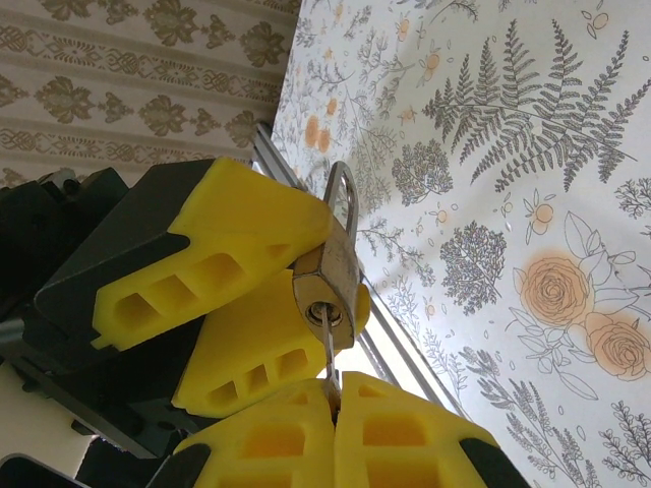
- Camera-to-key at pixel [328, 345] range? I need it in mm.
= 103
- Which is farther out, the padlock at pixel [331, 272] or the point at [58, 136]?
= point at [58, 136]
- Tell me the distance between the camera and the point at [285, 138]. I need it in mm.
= 586
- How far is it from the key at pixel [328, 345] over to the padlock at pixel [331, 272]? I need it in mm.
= 19
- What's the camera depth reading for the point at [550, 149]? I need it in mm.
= 221
